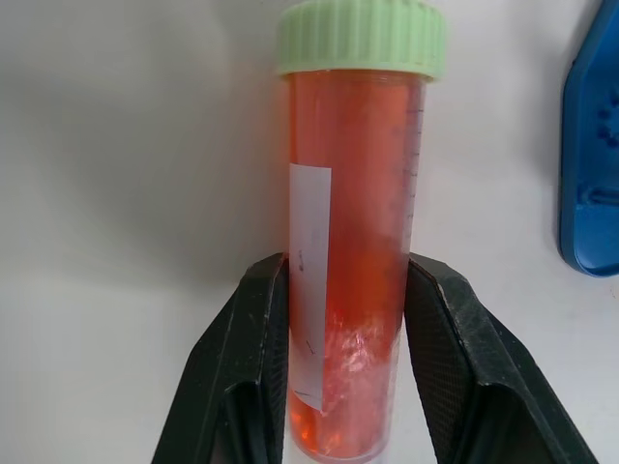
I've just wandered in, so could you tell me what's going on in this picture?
A clear plastic tube with a reddish-orange tint, a pale green ribbed cap and a white label is in the middle of the view, with a black gripper finger on each side of it. The surface behind is plain and whitish. Part of a blue plastic object shows at the right edge.
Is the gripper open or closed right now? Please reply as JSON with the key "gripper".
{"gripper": "closed"}
Is the camera closer to pixel (x=267, y=416) than to pixel (x=212, y=290)?
Yes
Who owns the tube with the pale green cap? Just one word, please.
Unknown
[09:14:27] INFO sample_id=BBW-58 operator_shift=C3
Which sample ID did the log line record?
It recorded BBW-58.
